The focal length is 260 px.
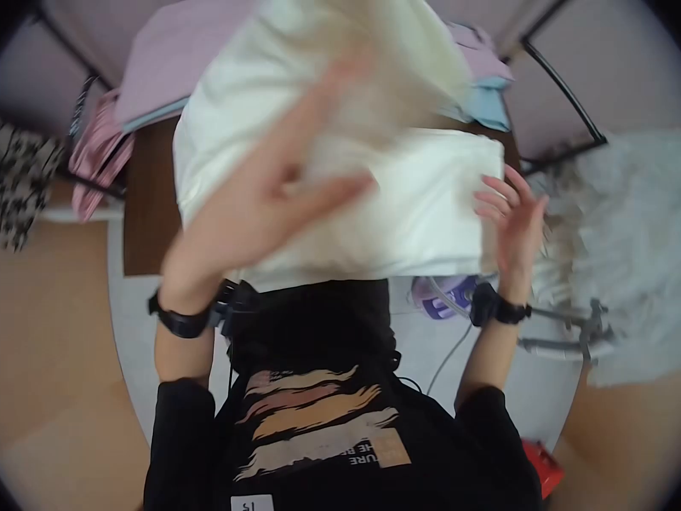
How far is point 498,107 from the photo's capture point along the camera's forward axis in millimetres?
389

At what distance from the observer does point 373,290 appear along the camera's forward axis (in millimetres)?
576

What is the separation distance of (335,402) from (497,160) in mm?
461

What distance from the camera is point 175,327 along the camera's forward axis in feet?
0.599

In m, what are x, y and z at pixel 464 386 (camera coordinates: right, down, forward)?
(0.221, 0.229, 0.383)

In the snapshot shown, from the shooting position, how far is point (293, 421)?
0.752 feet

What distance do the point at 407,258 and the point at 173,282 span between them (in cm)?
32.6

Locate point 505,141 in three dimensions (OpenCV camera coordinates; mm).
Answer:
(328, -232, 409)

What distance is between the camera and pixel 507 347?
33.5cm

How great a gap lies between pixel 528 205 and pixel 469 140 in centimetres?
16.0

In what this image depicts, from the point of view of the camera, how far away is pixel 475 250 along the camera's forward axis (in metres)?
0.402

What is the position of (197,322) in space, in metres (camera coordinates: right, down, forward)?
(-0.120, 0.055, 0.190)

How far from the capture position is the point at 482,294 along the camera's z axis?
1.138 feet

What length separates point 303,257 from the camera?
14.93 inches

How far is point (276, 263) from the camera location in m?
0.386
